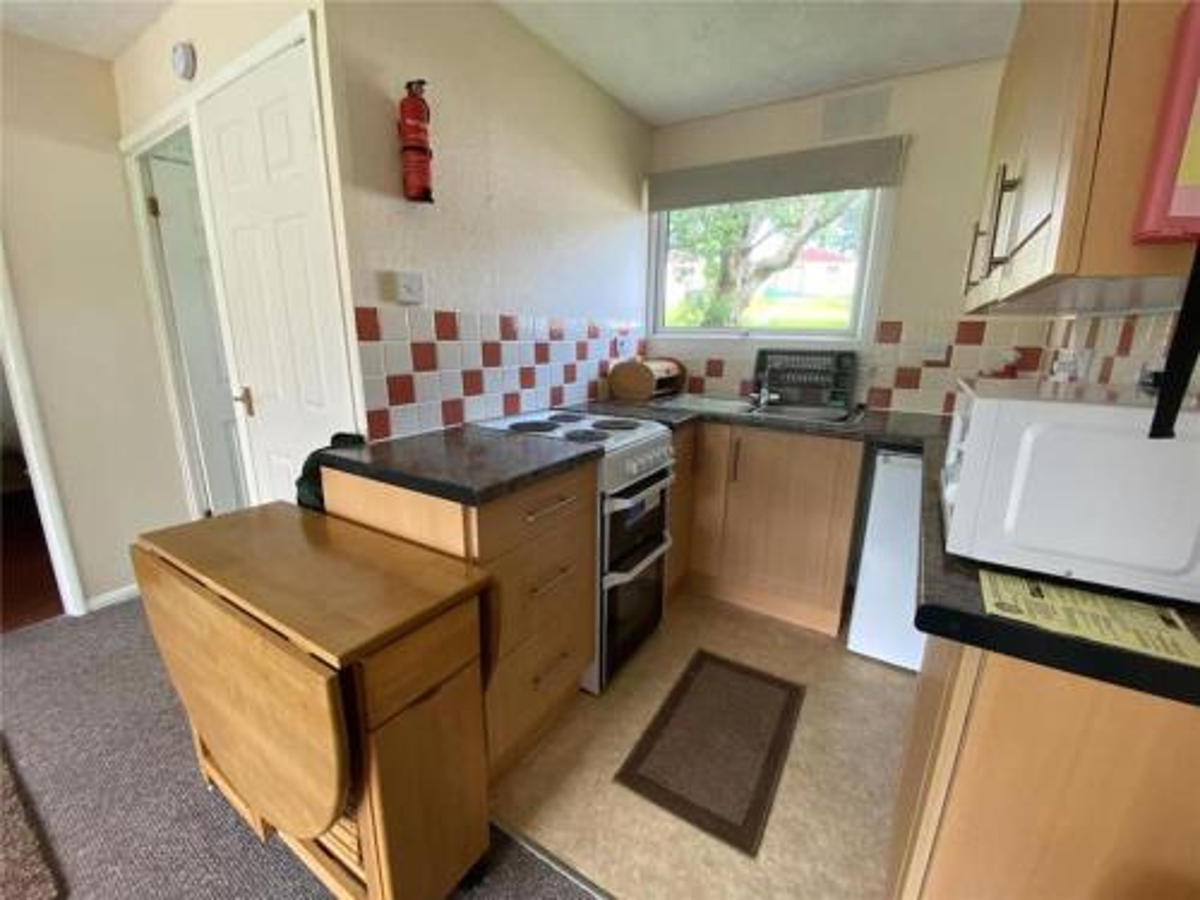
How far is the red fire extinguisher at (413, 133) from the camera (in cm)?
149.7
